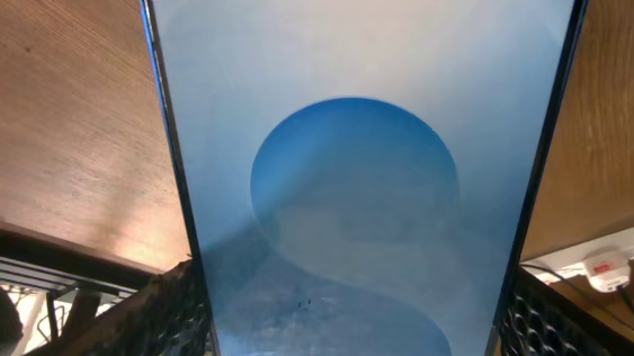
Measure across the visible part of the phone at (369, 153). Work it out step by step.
Real size ≈ 7.8 cm
Edge pixels: (171, 153), (545, 153)
Apparent size = 545 - 171 = 374 px
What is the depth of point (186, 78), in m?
0.07
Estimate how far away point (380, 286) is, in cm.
9.0
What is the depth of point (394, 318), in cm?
9.4
